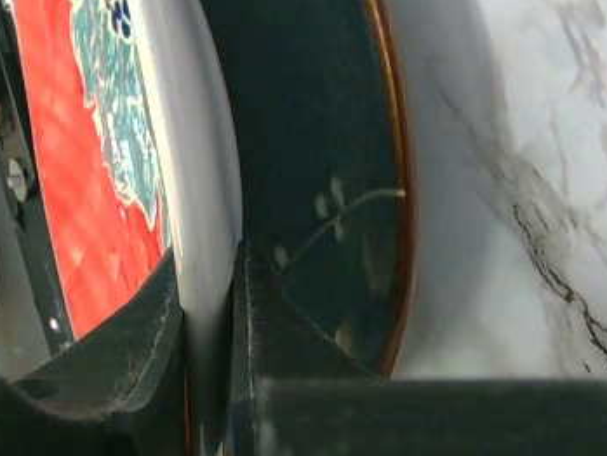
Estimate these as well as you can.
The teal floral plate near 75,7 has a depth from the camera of 22.5 centimetres.
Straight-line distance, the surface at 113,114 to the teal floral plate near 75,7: 4.2 centimetres.
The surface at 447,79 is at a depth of 14.8 centimetres.
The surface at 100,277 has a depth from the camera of 26.2 centimetres.
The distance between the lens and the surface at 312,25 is 15.2 centimetres.
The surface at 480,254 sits 15.5 centimetres from the camera.
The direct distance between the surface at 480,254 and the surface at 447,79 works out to 3.9 centimetres.
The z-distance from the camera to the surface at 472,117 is 14.6 centimetres.
